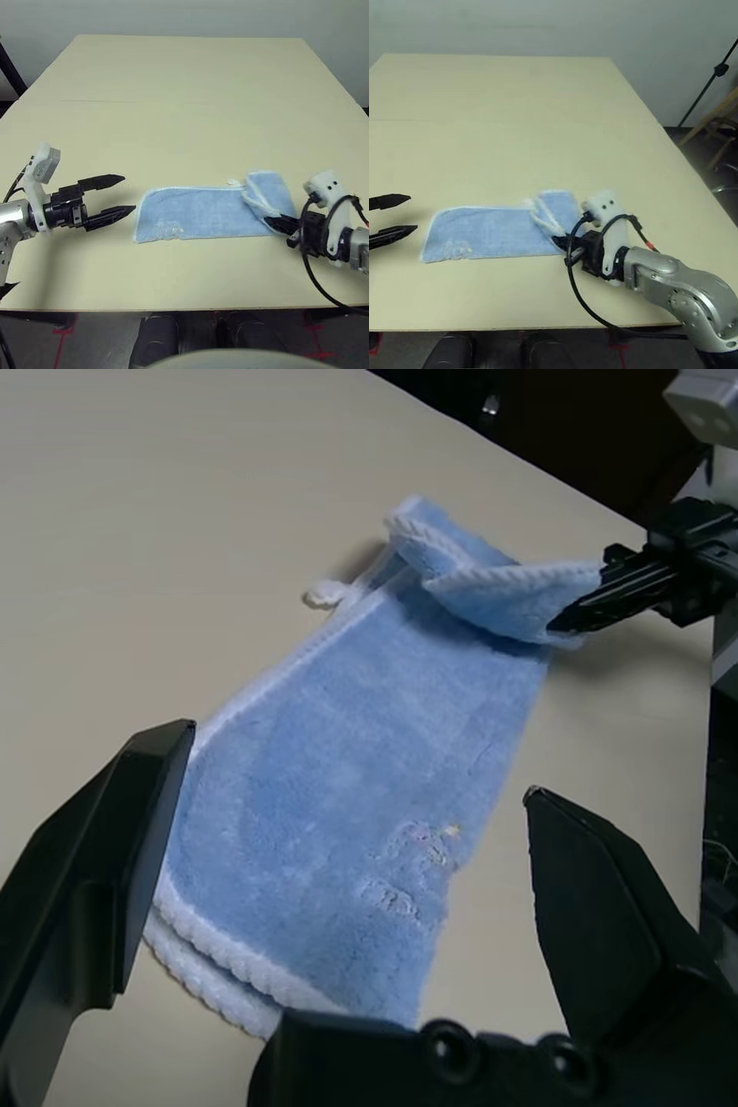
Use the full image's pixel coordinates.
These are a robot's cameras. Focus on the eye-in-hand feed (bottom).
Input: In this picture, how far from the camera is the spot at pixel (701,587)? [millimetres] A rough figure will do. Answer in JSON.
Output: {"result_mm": 351}
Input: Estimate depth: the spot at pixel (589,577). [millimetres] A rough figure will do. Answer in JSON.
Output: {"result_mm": 334}
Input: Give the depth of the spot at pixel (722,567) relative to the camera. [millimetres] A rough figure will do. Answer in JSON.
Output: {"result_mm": 329}
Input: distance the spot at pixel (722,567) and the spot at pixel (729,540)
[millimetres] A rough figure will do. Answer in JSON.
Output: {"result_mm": 22}
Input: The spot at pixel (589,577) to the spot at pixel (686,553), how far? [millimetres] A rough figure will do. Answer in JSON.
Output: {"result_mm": 55}
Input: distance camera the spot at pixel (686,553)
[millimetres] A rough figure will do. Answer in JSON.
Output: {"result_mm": 340}
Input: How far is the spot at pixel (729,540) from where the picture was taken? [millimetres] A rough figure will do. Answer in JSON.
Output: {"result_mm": 339}
